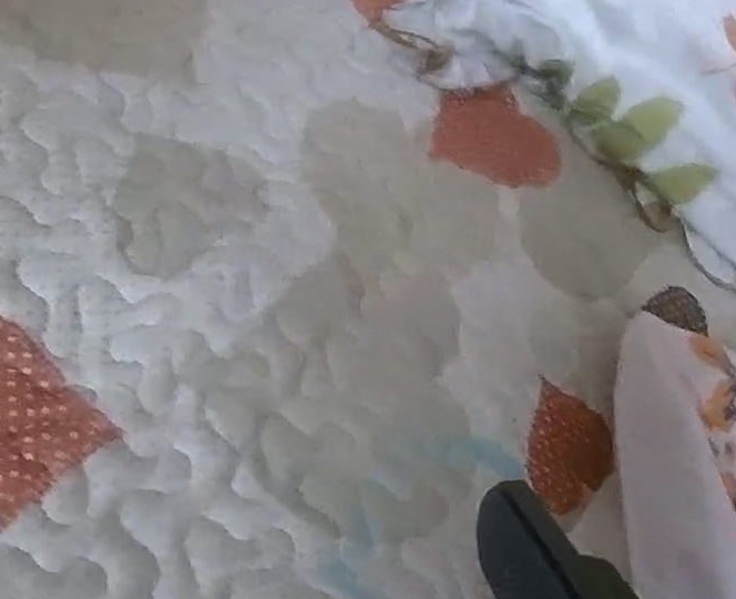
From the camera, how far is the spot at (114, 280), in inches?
About 8.9 inches.
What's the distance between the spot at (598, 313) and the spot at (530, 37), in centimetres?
About 17.1 centimetres.
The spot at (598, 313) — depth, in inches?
About 13.8 inches.
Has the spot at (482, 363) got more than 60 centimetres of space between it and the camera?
No.
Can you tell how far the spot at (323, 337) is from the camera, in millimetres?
About 260 millimetres.
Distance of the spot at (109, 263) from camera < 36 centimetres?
Yes.
